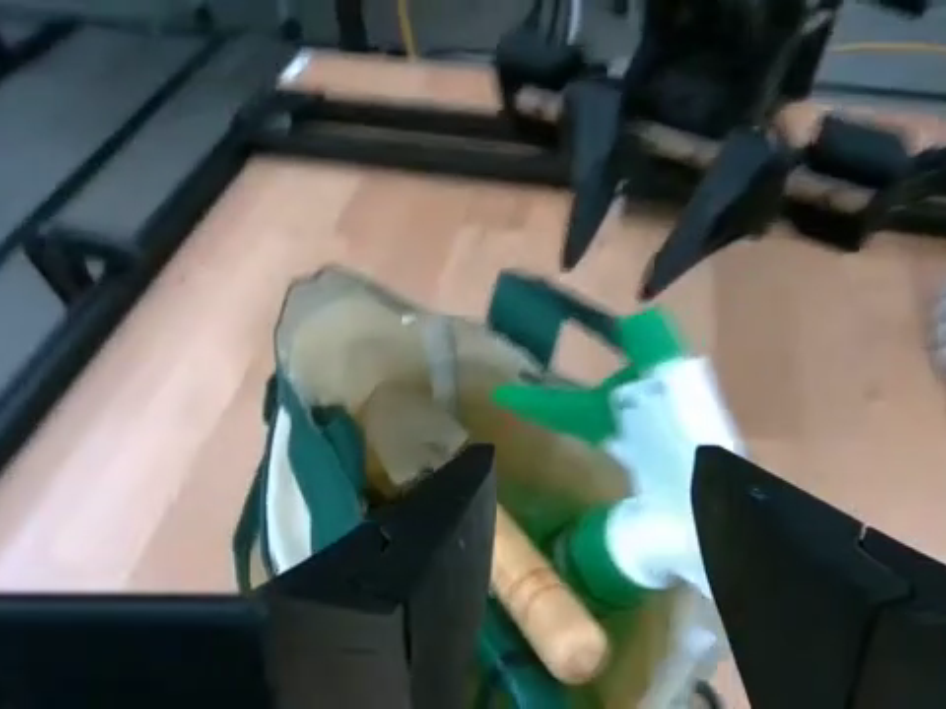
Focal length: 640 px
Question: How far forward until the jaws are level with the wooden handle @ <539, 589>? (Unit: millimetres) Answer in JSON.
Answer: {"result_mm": 46}

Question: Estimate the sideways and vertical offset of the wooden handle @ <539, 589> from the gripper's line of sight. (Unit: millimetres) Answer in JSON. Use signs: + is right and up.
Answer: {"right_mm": -9, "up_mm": -63}

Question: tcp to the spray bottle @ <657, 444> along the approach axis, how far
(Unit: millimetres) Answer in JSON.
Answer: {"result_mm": 46}

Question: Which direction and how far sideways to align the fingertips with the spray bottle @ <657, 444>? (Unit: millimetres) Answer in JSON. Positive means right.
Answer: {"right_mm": 20}

